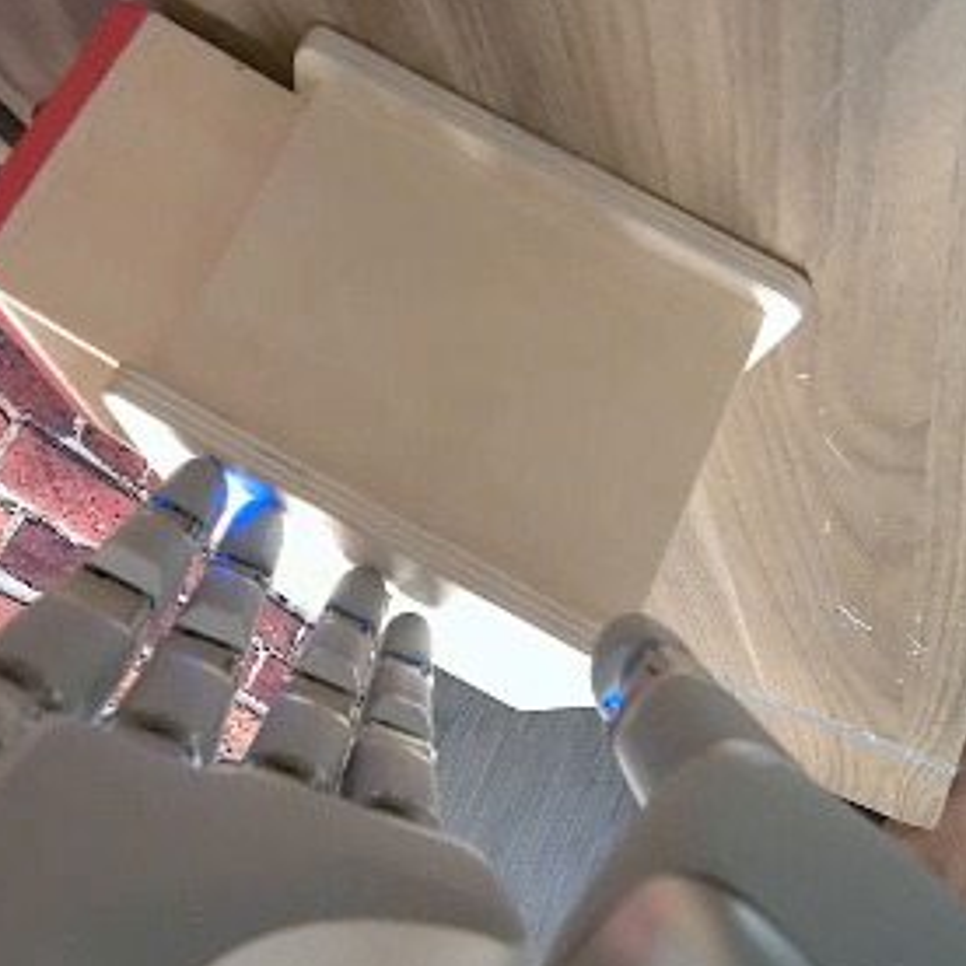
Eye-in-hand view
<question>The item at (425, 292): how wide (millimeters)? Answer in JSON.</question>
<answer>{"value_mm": 109}</answer>
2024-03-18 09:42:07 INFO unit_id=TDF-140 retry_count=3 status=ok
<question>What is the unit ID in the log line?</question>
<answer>TDF-140</answer>
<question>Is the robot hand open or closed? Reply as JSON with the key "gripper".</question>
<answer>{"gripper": "open"}</answer>
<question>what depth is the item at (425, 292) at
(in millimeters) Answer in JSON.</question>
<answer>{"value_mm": 199}</answer>
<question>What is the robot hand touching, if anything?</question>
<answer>The hand appears to be touching the edge of a light wooden object with a flat panel and raised sides.</answer>
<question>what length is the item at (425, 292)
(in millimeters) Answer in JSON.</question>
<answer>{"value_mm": 196}</answer>
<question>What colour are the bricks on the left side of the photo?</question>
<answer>The bricks are red.</answer>
